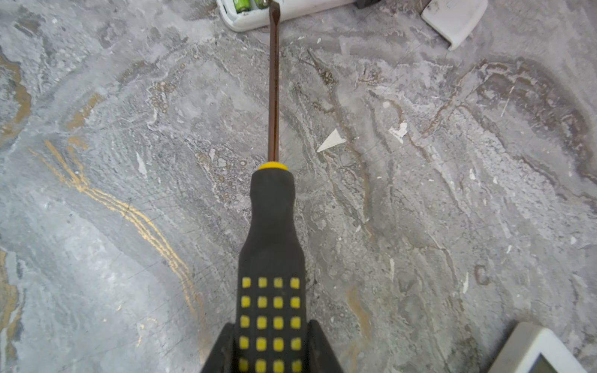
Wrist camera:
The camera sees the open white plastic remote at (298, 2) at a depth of 151 mm.
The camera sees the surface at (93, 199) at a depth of 118 mm.
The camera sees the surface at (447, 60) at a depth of 195 mm.
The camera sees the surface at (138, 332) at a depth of 118 mm.
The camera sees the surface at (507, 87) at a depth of 209 mm.
